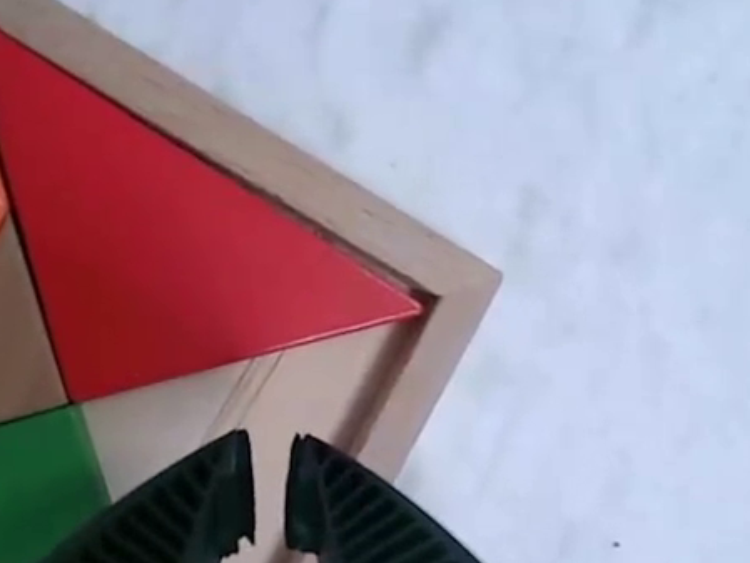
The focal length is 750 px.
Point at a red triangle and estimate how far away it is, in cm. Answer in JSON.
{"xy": [172, 273], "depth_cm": 14.5}
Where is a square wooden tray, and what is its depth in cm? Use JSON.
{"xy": [361, 390], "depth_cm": 15.6}
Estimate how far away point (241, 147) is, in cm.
14.4
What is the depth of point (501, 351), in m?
0.16
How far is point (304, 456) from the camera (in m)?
0.13
